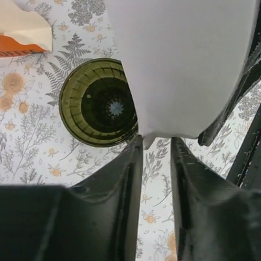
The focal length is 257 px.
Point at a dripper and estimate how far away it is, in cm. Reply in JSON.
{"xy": [100, 102], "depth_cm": 36.4}
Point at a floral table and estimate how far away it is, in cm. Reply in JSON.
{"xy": [6, 140], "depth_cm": 50.4}
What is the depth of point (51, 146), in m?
0.501
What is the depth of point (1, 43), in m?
0.457
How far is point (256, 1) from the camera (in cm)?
8.6
